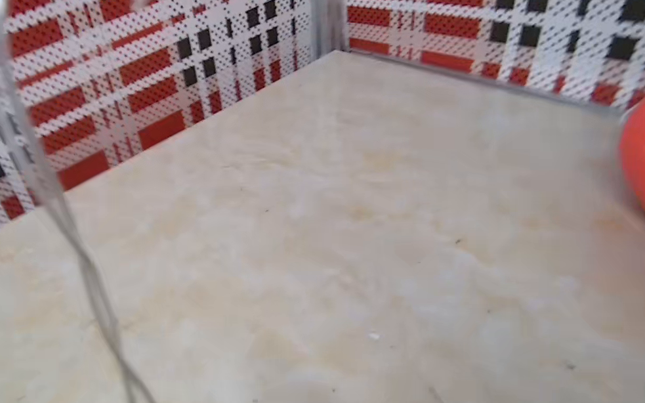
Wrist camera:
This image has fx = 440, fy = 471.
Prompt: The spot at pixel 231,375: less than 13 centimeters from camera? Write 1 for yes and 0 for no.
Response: 0

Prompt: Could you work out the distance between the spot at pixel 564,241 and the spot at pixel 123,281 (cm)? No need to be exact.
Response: around 32 centimeters

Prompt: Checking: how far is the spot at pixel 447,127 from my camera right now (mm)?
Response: around 478 millimeters

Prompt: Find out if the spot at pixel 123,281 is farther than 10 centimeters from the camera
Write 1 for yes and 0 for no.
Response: 1

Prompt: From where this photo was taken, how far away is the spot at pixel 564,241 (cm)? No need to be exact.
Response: around 36 centimeters

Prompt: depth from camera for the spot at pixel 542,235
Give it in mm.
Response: around 360 millimeters

